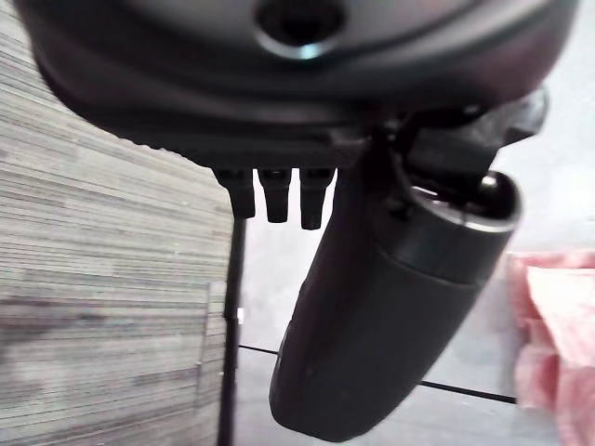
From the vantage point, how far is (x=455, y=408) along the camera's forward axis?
46.2cm

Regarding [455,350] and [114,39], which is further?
[455,350]

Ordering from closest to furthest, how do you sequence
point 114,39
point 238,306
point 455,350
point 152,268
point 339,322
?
point 114,39, point 339,322, point 455,350, point 152,268, point 238,306

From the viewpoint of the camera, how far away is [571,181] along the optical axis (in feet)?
1.34

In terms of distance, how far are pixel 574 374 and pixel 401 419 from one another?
0.937ft

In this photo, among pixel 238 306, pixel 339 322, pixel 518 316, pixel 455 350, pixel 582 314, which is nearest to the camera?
pixel 339 322

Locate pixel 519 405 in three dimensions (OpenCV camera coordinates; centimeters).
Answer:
(32.4, 25.3, 41.0)

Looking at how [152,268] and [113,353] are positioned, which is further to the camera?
[152,268]

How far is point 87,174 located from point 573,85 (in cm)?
87.3

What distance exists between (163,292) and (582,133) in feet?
2.79

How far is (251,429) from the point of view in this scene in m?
0.74

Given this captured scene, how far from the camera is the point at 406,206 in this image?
0.172 ft

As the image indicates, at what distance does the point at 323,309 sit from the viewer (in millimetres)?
71

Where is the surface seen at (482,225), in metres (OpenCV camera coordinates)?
(0.033, -0.002, 0.050)

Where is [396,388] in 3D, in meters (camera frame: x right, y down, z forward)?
(0.025, 0.039, 0.071)

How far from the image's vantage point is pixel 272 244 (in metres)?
0.79

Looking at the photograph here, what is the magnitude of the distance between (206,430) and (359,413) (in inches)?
34.16

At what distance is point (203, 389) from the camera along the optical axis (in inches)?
29.57

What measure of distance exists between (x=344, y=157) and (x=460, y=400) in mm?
553

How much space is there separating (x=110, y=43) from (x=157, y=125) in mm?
14

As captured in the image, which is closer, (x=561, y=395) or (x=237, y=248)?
(x=561, y=395)

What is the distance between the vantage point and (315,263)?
77 millimetres

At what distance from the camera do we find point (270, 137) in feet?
0.19
